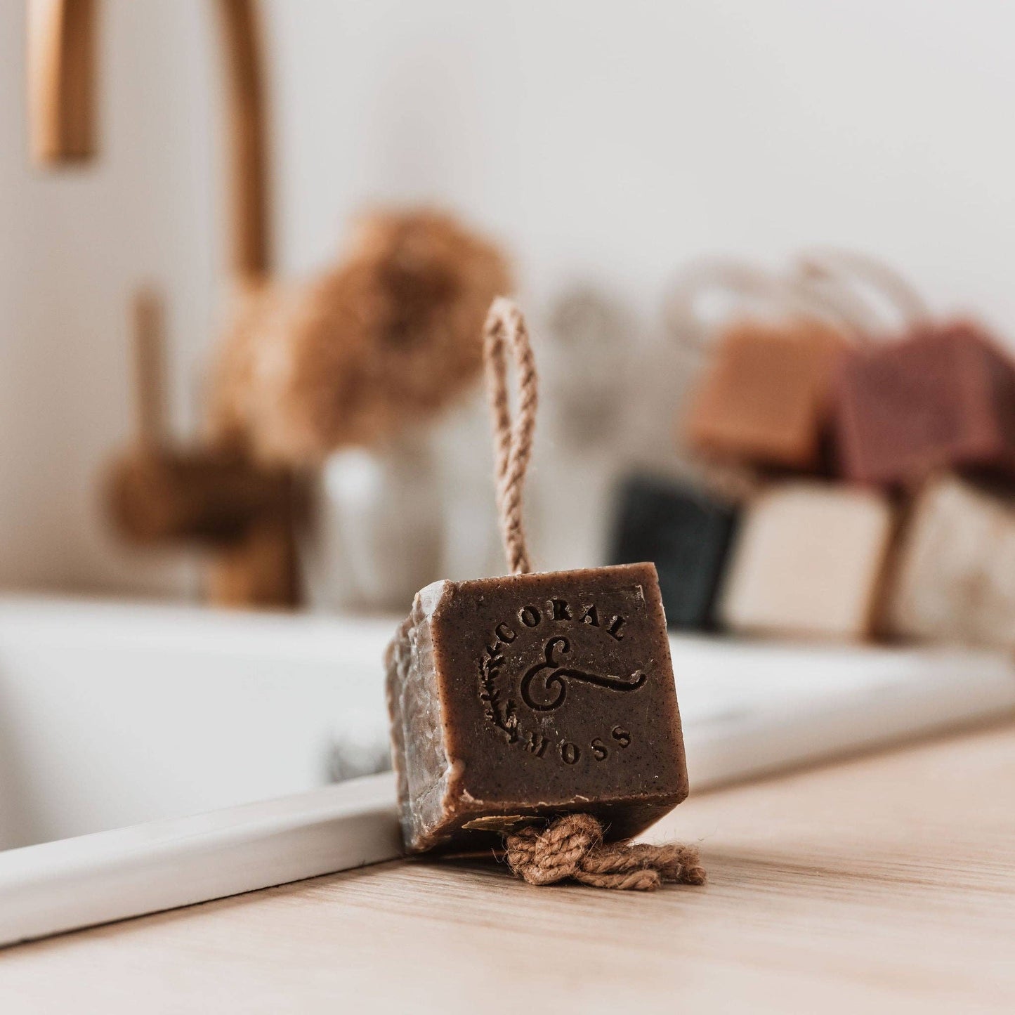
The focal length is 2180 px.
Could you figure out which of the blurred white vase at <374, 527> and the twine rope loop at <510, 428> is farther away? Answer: the blurred white vase
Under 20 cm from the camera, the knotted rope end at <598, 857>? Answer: nope
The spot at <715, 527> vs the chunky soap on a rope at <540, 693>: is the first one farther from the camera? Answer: yep
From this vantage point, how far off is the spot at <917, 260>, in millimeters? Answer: 973 mm
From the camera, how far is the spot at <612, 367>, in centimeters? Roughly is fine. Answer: 109 cm
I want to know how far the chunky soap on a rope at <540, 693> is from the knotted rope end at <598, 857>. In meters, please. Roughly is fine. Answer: 0.04 m
